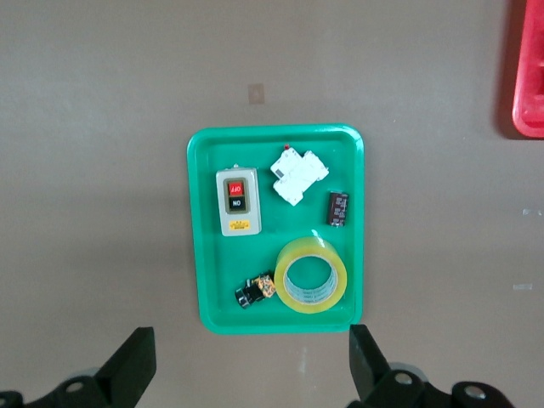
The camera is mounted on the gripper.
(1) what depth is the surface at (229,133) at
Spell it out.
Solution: forty-nine centimetres
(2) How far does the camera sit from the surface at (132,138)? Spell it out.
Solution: fifty-two centimetres
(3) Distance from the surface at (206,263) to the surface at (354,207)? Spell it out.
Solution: twenty-five centimetres
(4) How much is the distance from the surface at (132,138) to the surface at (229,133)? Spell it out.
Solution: sixteen centimetres
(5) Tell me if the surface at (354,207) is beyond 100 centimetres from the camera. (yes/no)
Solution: no
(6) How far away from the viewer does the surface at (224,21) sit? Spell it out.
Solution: forty-nine centimetres
